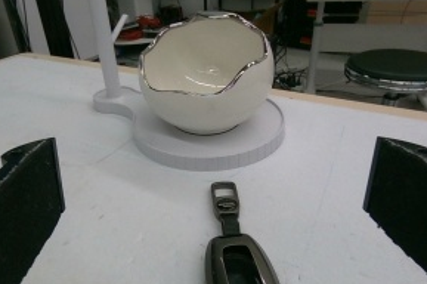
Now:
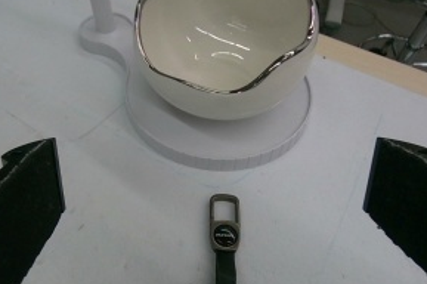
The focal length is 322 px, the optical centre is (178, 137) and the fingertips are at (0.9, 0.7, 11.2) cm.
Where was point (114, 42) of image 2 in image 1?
[122, 101]
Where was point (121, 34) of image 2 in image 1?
[128, 97]
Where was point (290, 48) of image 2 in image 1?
[251, 61]
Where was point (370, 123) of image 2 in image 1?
[336, 131]
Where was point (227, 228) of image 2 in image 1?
[228, 200]
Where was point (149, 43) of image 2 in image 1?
[151, 79]
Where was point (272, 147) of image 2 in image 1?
[257, 145]
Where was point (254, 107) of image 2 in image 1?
[236, 112]
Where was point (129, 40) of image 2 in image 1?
[134, 99]
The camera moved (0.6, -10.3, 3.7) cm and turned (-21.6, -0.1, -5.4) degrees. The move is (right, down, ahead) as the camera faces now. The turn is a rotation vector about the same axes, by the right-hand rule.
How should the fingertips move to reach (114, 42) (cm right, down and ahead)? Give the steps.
Match in image 1: (122, 101)
Lens distortion: small
Without the rotation = (122, 101) rotated by (21.6, 0.1, 5.4) degrees = (126, -40)
Shift in y = -40 - 42 = -82 px
Pixels from centre = -40 - 137 = -177 px
Depth = (focal length * move down - pixels from centre * move ahead) / shift = (322 * (-10.3) - (-177) * 3.7) / (-82) = (-3316.6 - (-654.9)) / (-82) = -2661.7 / (-82) = 32.5 cm
Right of the camera = (x - centre x) * depth / focal length = (114 - 178) * 32.5 / 322 = -6.5 cm
Down from the camera = (y - centre y) * depth / focal length = (42 - 137) * 32.5 / 322 = -9.6 cm
Offset = (right, down, depth) - fingertips = (-6.5, -9.6, 32.5) - (0.9, 0.7, 11.2) = (-7.4, -10.3, 21.3) cm
Between the fingers? no
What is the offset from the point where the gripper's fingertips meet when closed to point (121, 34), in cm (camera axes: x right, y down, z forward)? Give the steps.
Match in image 1: (128, 97)
Lens distortion: small
Without the rotation = (128, 97) rotated by (21.6, 0.1, 5.4) degrees = (133, -44)
Shift in y = -44 - 34 = -78 px
Pixels from centre = -44 - 137 = -181 px
Depth = (focal length * move down - pixels from centre * move ahead) / shift = (322 * (-10.3) - (-181) * 3.7) / (-78) = (-3316.6 - (-669.7)) / (-78) = -2646.9 / (-78) = 33.9 cm
Right of the camera = (x - centre x) * depth / focal length = (121 - 178) * 33.9 / 322 = -6.0 cm
Down from the camera = (y - centre y) * depth / focal length = (34 - 137) * 33.9 / 322 = -10.8 cm
Offset = (right, down, depth) - fingertips = (-6.0, -10.8, 33.9) - (0.9, 0.7, 11.2) = (-6.9, -11.5, 22.7) cm
Between the fingers? no
